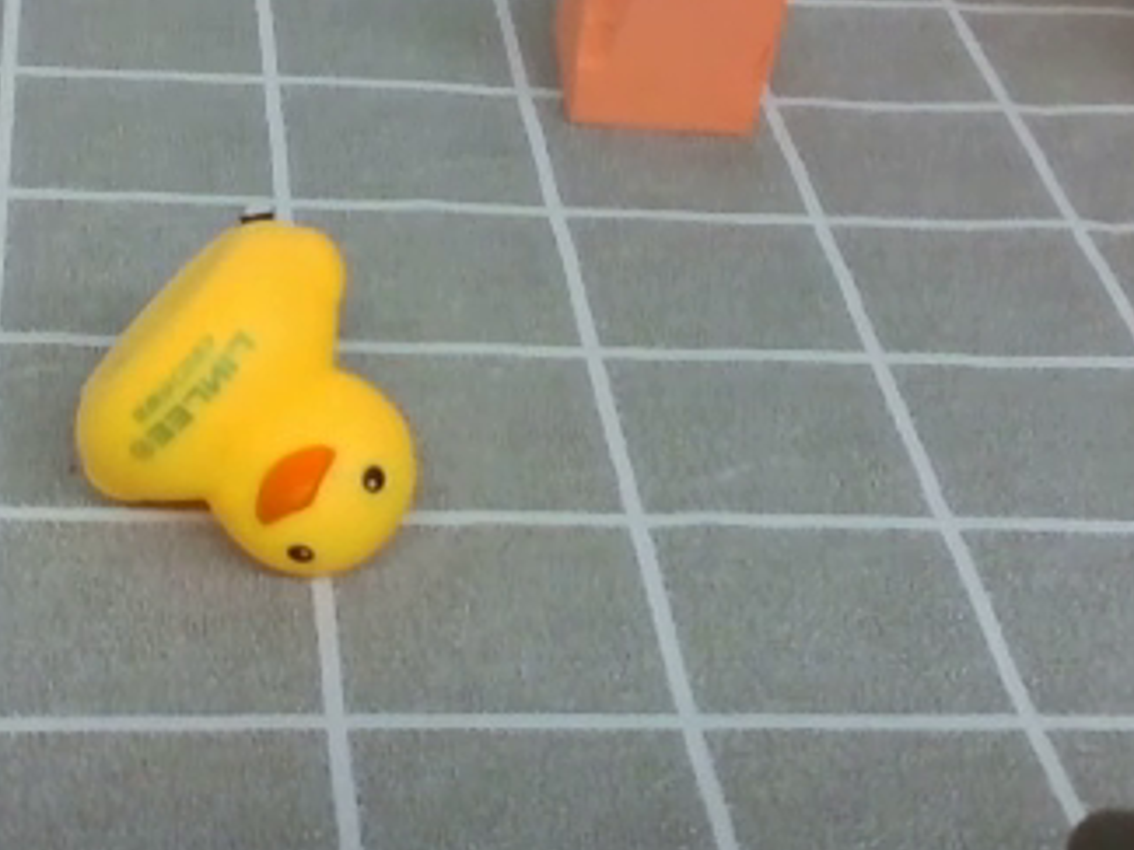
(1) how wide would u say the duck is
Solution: The estimated width of the duck is 4.5 centimetres.
